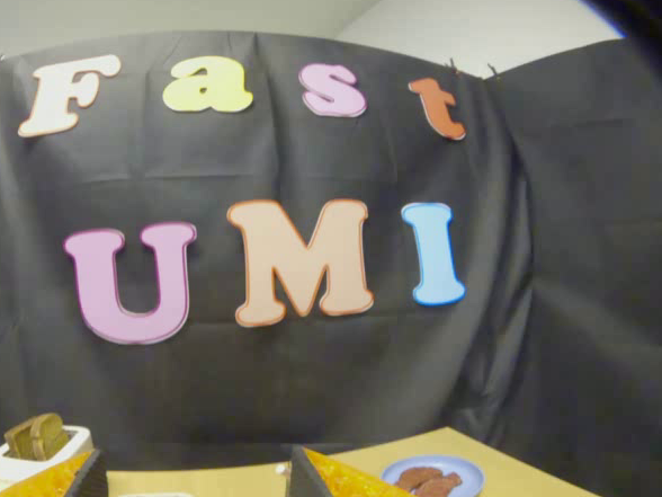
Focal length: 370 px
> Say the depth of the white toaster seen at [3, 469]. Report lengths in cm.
~22.1 cm
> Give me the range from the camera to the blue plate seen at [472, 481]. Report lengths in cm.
~49.0 cm
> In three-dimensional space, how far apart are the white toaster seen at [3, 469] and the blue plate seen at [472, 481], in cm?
~71.7 cm
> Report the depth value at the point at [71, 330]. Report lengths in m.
~0.587 m
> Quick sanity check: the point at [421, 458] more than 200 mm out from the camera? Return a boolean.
true
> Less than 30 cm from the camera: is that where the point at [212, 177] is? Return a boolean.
false
